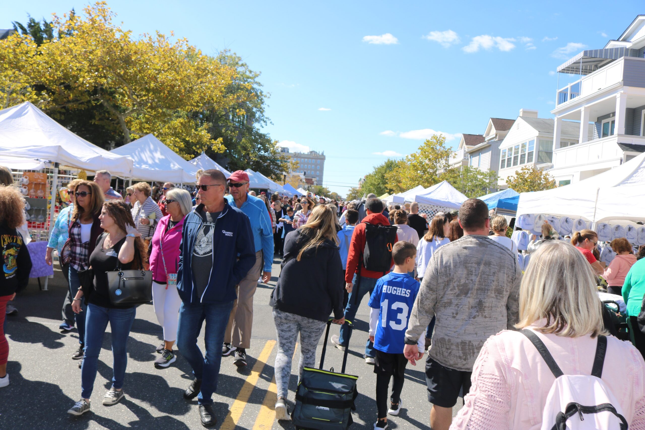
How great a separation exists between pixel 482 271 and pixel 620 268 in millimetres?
4558

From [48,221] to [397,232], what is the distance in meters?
7.00

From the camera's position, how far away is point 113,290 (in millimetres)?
3582

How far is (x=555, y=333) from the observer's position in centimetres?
162

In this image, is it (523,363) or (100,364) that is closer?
(523,363)

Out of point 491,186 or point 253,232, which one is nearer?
point 253,232

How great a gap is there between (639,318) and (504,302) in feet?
5.99

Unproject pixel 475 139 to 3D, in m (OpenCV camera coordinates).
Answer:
(17.74, -8.71, 50.03)

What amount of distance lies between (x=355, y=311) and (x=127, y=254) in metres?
3.02

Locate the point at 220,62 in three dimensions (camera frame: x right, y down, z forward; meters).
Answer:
(-9.39, -14.07, 39.72)

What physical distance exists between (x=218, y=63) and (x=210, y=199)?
61.9 ft

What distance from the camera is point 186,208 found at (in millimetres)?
4809

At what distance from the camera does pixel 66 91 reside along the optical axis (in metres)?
18.1

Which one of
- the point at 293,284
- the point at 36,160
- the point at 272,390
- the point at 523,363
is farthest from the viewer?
the point at 36,160

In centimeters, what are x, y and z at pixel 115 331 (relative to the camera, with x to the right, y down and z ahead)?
(-180, 101, 375)

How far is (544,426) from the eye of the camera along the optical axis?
4.68ft

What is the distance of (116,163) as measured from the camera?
30.3 feet

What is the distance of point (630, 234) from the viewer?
33.2ft

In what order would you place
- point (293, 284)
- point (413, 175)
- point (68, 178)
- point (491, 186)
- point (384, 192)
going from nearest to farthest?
1. point (293, 284)
2. point (68, 178)
3. point (491, 186)
4. point (413, 175)
5. point (384, 192)

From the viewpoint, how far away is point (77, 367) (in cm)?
452

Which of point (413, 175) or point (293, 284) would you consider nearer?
point (293, 284)

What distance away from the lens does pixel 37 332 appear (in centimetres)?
542

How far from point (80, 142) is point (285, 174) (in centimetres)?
4558
